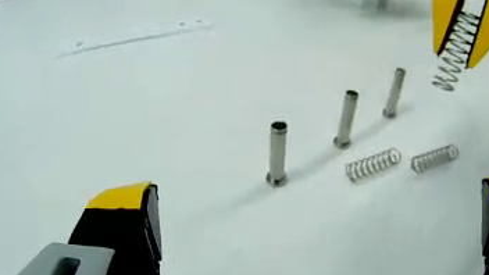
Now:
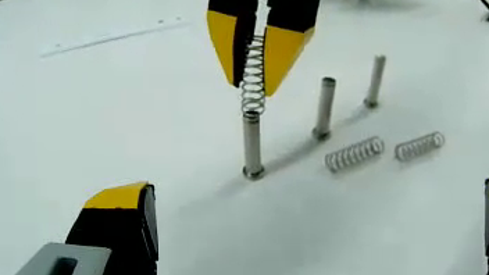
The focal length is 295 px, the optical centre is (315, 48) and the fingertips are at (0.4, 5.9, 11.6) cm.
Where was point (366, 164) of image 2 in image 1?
[383, 175]
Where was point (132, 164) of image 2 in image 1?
[149, 168]
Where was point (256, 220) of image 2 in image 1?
[276, 225]
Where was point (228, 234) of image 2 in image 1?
[248, 238]
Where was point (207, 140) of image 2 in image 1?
[230, 147]
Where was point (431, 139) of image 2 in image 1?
[445, 152]
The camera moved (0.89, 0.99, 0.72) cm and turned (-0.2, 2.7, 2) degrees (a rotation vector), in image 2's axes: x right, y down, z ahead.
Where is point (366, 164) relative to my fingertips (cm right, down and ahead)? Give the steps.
In image 1: (383, 175)
Lens distortion: too large to triangulate
Estimated depth ≈ 23.7 cm
Right of the camera ≈ 4.4 cm
Down from the camera ≈ 10.0 cm
Offset = (right, down, depth) − fingertips = (4.4, 10.0, 23.7) − (0.4, 5.9, 11.6) = (4.0, 4.1, 12.1) cm
Between the fingers? no
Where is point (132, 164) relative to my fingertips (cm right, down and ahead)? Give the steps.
In image 1: (149, 168)
Lens distortion: too large to triangulate
Estimated depth ≈ 19.4 cm
Right of the camera ≈ -15.0 cm
Down from the camera ≈ 9.5 cm
Offset = (right, down, depth) − fingertips = (-15.0, 9.5, 19.4) − (0.4, 5.9, 11.6) = (-15.4, 3.6, 7.8) cm
Between the fingers? no
